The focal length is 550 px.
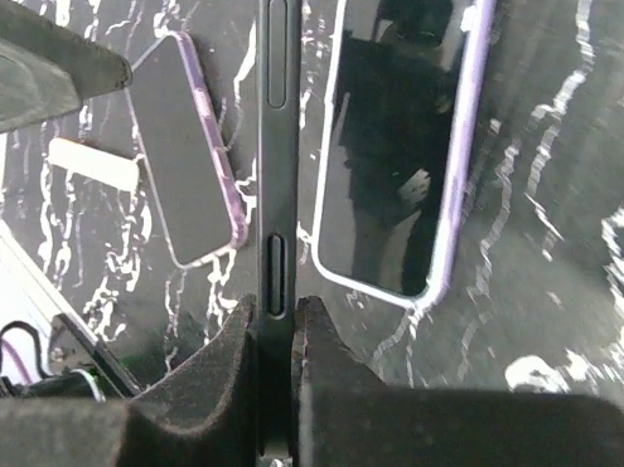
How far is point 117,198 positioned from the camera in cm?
44.6

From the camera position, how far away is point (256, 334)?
4.39 inches

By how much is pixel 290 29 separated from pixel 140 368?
41.0 centimetres

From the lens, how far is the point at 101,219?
46.7 centimetres

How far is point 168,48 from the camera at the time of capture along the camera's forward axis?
362 mm

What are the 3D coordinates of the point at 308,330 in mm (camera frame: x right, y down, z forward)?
(-1, 20, 113)

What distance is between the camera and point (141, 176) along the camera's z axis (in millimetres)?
418

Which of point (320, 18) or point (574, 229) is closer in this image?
point (574, 229)

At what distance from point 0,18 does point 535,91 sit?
0.763 feet

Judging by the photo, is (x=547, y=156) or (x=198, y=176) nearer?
(x=547, y=156)

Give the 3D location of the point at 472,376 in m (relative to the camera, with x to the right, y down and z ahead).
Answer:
(0.074, 0.067, 0.252)

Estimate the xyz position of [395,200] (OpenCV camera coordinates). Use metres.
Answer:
(0.039, -0.015, 0.258)

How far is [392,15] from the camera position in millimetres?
250

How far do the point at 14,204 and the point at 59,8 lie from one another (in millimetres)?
225

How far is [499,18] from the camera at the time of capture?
0.229 m

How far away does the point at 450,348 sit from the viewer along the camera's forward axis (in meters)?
0.258

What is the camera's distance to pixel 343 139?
0.275m

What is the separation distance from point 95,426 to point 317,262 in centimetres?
26.0

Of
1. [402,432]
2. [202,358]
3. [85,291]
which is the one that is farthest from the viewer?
[85,291]

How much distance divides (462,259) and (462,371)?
0.053m

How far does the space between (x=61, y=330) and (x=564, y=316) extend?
47.3cm

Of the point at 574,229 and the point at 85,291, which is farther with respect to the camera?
the point at 85,291

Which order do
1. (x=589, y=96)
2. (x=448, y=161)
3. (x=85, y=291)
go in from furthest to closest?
1. (x=85, y=291)
2. (x=448, y=161)
3. (x=589, y=96)
